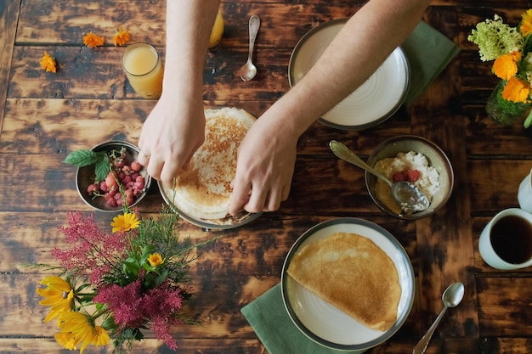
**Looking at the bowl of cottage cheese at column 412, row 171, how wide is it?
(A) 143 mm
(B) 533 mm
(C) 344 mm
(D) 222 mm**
A

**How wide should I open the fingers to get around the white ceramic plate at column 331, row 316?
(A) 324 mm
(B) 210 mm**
B

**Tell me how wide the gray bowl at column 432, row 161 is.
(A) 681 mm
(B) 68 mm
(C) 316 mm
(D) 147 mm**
D

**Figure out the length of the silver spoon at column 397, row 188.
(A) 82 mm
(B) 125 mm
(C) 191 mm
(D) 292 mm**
C

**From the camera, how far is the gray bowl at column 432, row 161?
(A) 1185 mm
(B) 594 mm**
A

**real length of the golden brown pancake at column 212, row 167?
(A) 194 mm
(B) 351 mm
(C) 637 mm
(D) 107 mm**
A

